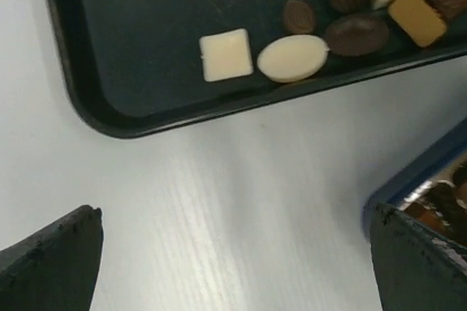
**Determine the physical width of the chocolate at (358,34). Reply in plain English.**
Somewhere near 2.5 cm.

